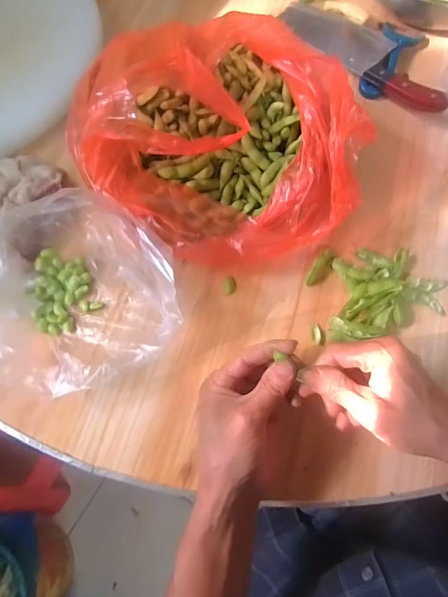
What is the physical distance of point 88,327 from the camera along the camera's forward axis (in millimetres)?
466

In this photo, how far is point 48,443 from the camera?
0.439 metres

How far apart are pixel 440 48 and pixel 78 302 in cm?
59.4

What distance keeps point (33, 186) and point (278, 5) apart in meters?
0.445

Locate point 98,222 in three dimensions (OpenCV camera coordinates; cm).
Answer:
(-12.5, -8.1, 43.6)

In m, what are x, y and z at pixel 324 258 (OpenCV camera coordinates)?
(0.115, -0.047, 0.457)

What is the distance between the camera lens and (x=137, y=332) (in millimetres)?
459

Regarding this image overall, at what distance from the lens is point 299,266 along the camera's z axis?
1.522 feet

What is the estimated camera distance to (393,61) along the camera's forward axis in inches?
20.48

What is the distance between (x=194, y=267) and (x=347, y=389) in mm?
223

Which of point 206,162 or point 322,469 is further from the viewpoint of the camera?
point 206,162

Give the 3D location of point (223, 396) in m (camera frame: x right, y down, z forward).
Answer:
(0.002, 0.080, 0.363)

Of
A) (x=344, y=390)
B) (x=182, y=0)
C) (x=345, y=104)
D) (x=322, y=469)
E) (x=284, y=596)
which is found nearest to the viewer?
(x=344, y=390)

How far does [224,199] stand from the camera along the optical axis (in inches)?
18.41

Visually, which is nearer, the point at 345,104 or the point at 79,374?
the point at 345,104

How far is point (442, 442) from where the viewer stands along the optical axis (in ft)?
0.993

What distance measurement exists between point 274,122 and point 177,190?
138 millimetres

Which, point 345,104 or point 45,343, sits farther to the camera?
point 45,343

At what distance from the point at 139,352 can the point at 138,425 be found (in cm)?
7.2

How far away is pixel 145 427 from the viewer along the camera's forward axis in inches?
17.27

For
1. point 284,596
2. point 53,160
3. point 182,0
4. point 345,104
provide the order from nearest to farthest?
point 345,104 → point 284,596 → point 53,160 → point 182,0

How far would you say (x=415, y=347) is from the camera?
0.427 meters

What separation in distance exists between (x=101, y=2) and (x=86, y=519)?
1071mm
